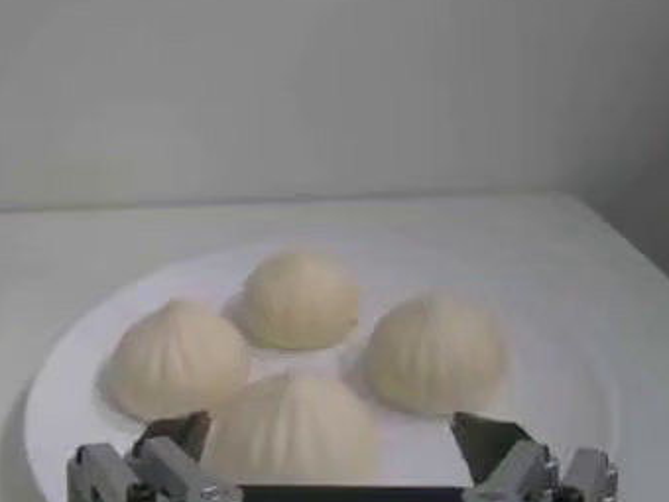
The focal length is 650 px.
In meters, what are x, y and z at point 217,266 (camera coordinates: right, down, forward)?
(-0.083, 0.011, 0.452)

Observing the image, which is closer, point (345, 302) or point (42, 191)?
point (345, 302)

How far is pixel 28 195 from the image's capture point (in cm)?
59.5

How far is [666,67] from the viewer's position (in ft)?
1.907

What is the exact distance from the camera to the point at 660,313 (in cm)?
46.2

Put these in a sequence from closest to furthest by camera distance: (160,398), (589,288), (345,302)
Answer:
(160,398) → (345,302) → (589,288)

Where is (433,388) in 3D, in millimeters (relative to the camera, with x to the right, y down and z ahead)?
(51, 71, 332)

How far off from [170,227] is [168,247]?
0.037 m

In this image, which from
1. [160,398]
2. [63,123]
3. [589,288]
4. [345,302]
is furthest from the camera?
[63,123]

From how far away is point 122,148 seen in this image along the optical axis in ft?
1.905

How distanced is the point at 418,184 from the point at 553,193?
5.24 inches

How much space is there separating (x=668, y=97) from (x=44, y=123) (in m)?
0.559

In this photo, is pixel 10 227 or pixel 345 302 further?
pixel 10 227

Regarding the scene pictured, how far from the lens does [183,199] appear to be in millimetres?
606

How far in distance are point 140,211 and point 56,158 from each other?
0.089 m

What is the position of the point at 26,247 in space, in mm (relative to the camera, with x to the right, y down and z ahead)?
(-265, -3, 541)

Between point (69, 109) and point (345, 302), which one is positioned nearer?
point (345, 302)

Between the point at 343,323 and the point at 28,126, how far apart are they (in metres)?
0.365

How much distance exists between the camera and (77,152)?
1.903 ft

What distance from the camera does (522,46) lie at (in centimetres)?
56.5

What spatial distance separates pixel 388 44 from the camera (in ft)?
1.829

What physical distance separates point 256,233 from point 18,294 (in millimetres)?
202

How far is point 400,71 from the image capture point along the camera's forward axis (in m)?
0.568
